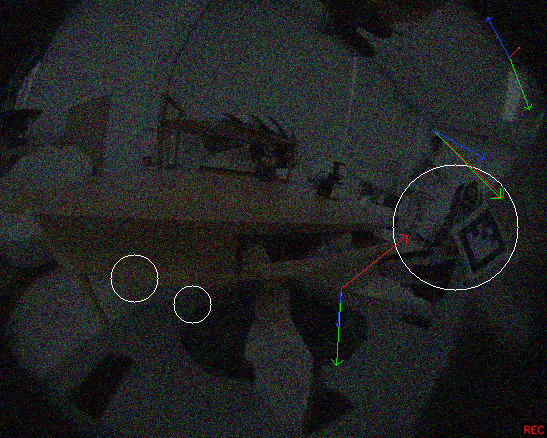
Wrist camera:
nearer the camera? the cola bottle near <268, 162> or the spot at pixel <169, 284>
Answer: spot at pixel <169, 284>
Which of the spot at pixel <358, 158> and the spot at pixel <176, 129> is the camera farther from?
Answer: spot at pixel <358, 158>
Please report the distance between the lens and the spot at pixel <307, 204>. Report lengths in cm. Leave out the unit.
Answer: 27.9
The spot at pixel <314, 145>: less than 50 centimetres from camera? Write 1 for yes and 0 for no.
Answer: 0
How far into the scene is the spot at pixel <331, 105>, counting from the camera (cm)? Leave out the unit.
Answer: 99.3
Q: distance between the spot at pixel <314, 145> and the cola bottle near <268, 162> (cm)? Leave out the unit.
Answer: 92.1
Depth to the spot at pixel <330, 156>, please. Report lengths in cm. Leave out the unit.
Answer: 123.5
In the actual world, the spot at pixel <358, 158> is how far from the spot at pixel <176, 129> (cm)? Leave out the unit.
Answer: 180.9
